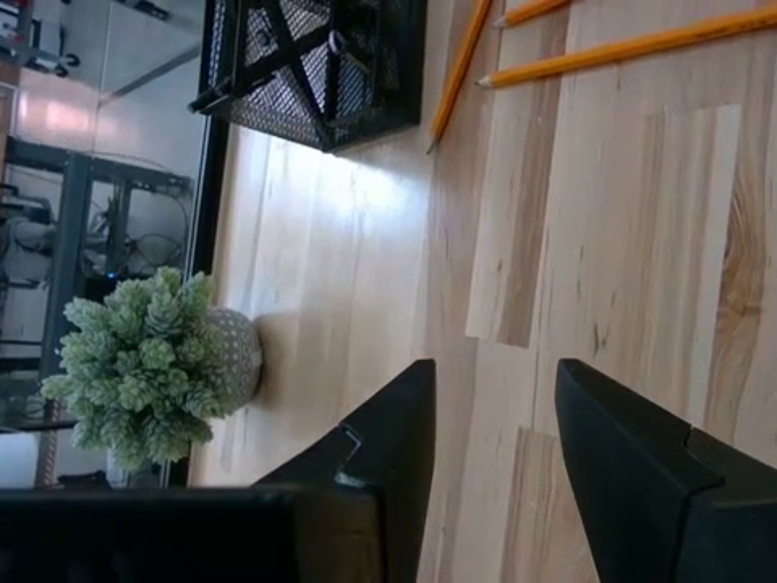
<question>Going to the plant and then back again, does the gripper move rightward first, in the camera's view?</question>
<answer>no</answer>
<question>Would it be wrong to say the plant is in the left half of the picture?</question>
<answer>no</answer>
